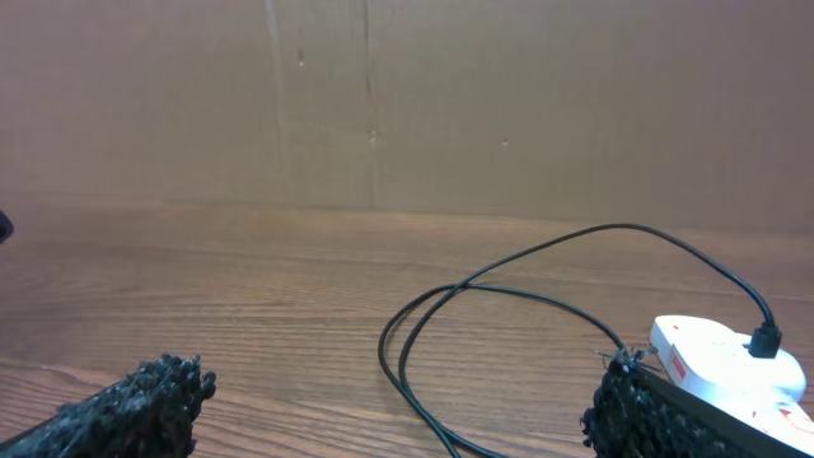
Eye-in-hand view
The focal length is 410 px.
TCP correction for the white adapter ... right 9 inches and down 5 inches
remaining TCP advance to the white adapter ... 5 inches
